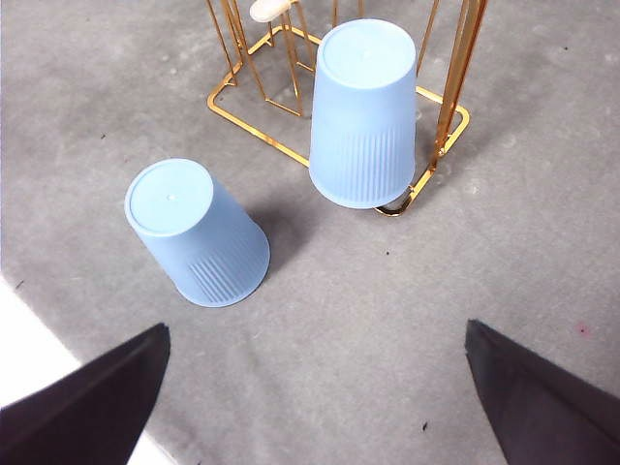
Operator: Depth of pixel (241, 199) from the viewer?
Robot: Approximately 39.0 centimeters.
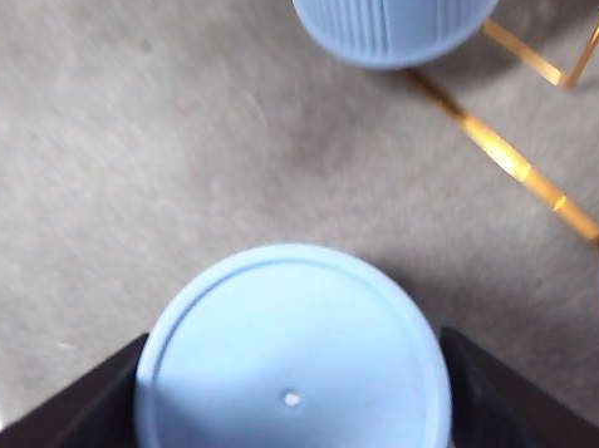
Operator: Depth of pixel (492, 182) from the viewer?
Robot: Approximately 23.5 centimeters.
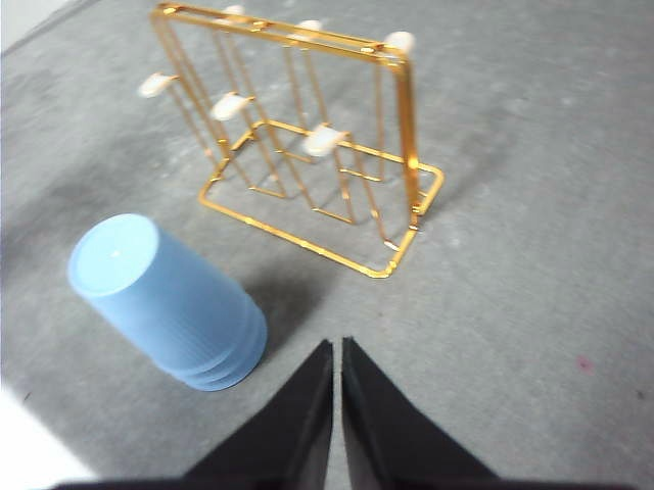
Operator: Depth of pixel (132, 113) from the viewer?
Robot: Approximately 59.6 centimeters.
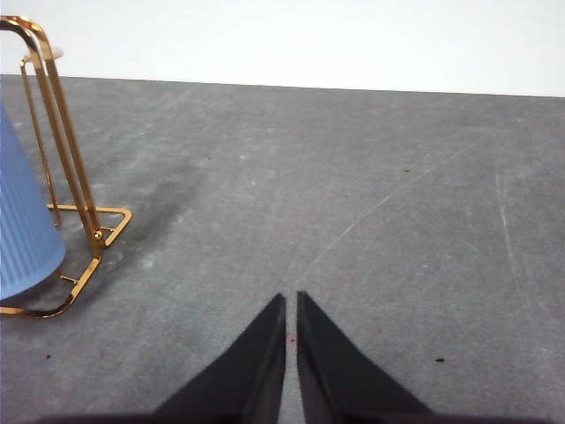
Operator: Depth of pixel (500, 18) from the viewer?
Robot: Approximately 60.7 centimeters.
